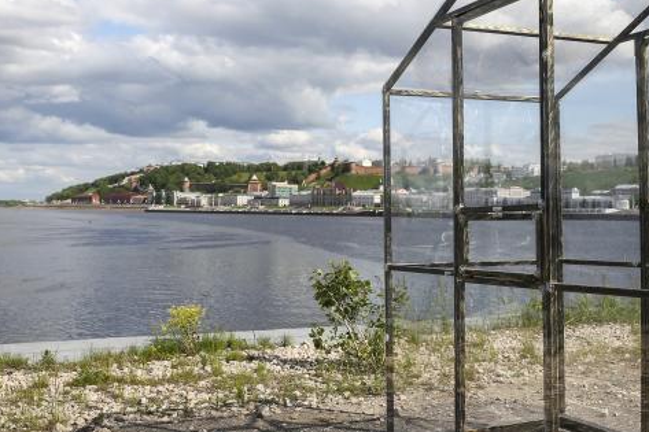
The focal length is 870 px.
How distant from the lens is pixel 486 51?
6379 millimetres

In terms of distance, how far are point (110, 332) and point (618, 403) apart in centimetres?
2415

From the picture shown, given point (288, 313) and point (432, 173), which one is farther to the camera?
point (288, 313)

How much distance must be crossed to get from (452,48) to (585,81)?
1.15 m

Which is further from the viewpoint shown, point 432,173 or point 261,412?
point 261,412

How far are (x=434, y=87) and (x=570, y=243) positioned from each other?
171 centimetres

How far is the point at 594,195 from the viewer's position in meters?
6.49

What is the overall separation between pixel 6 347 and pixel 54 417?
5017mm

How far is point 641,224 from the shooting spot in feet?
21.6

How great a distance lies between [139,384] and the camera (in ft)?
34.4

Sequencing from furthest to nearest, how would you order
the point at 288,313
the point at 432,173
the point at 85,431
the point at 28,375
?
the point at 288,313 → the point at 28,375 → the point at 85,431 → the point at 432,173

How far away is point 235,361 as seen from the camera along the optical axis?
12.1 meters

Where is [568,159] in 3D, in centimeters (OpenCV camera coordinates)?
(187, -43, 651)

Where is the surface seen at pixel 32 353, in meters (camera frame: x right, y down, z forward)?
(-4.04, 1.92, 13.10)

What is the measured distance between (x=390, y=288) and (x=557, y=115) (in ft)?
6.50

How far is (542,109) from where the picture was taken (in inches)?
205

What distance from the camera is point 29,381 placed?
10.9 m

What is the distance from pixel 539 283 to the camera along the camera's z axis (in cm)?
532

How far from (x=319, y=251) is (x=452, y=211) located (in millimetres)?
69710

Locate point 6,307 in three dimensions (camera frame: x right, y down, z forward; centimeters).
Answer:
(-1358, 394, 4052)

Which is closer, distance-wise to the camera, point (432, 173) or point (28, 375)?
point (432, 173)

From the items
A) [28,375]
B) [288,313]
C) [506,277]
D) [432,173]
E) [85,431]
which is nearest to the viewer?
[506,277]

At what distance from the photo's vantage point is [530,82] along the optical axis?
630cm
